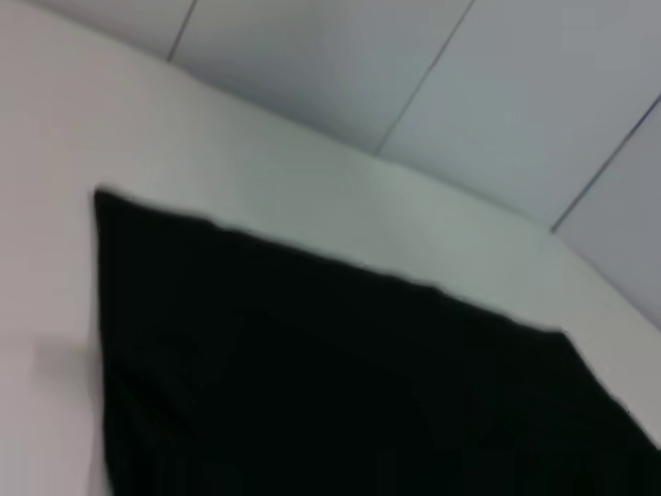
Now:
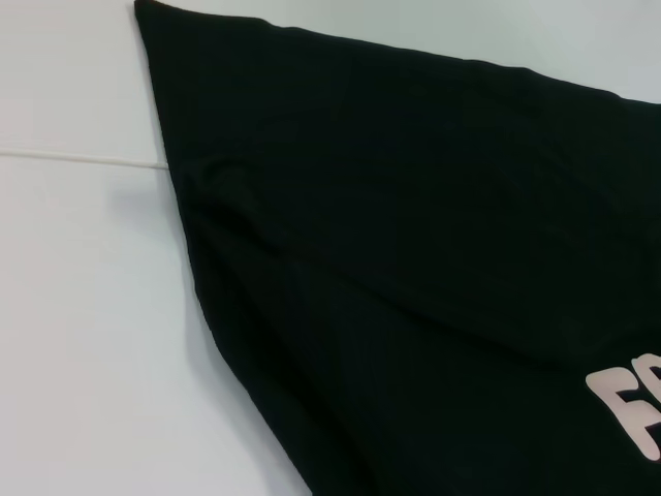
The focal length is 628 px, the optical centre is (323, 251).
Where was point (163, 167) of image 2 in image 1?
[92, 338]
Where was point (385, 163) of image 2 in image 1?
[303, 355]
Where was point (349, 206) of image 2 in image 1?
[264, 393]
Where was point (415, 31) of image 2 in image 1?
[343, 234]
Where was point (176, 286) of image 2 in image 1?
[82, 462]
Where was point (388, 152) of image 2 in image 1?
[307, 344]
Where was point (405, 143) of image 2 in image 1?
[323, 337]
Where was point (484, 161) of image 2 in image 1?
[393, 363]
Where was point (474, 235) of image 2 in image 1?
[377, 435]
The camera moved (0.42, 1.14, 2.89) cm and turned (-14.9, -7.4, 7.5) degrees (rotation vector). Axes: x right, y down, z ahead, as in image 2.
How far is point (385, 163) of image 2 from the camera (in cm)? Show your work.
Match in image 1: (303, 355)
Lens distortion: small
Corrected for the turn = (303, 355) rotated by (14.9, 7.4, -7.5) degrees = (387, 187)
Disparity in y = 187 − 163 = 24 px
Pixels from centre = 187 − 251 = -64 px
Depth = (focal length × move down − pixels from centre × move ahead) ÷ disparity = (628 × 1.14 − (-64) × 2.89) ÷ 24 = (715.92 − (-184.96)) ÷ 24 = 900.88 ÷ 24 = 37.5 cm
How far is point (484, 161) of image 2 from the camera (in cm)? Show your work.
Match in image 1: (393, 363)
Lens distortion: small
Corrected for the turn = (393, 363) rotated by (14.9, 7.4, -7.5) degrees = (479, 184)
Disparity in y = 184 − 161 = 23 px
Pixels from centre = 184 − 251 = -67 px
Depth = (focal length × move down − pixels from centre × move ahead) ÷ disparity = (628 × 1.14 − (-67) × 2.89) ÷ 23 = (715.92 − (-193.63)) ÷ 23 = 909.55 ÷ 23 = 39.5 cm
